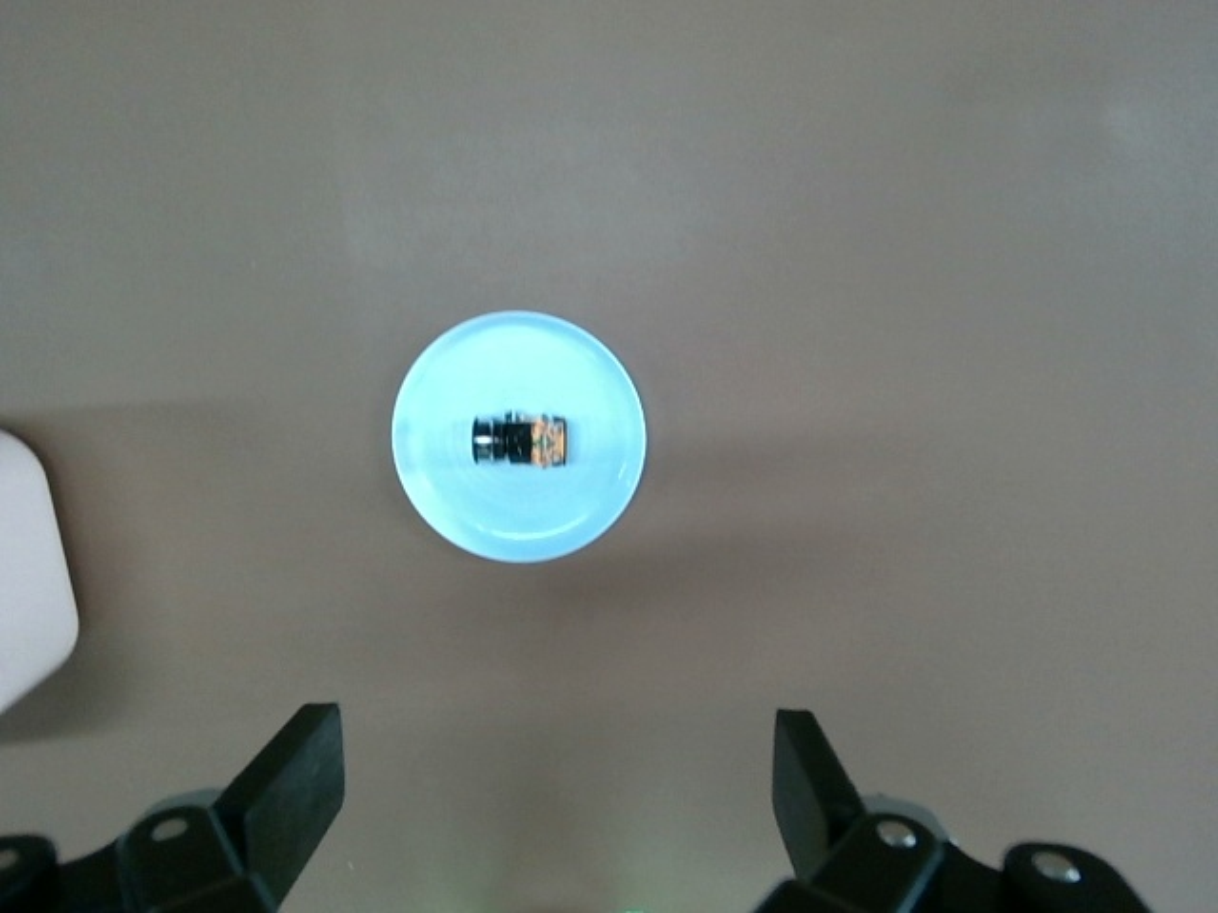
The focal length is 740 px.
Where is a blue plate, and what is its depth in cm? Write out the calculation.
Position in the image: (501, 362)
Edges: (392, 437), (646, 437)
Size in the image = 646 - 392 = 254 px
Physical size ~ 18.7 cm
Distance = focal length * physical size / size in the image = 740 * 18.7 / 254 = 54.5 cm
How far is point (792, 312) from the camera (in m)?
0.547
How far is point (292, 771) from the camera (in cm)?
12.6
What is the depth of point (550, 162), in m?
0.522
